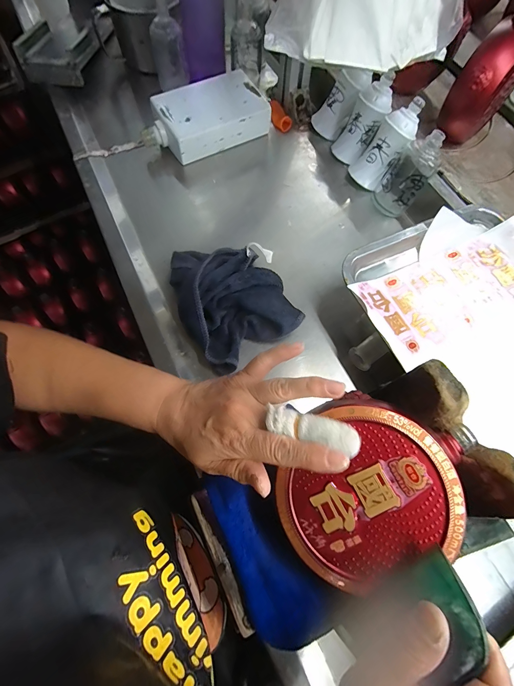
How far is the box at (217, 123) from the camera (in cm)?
51.1
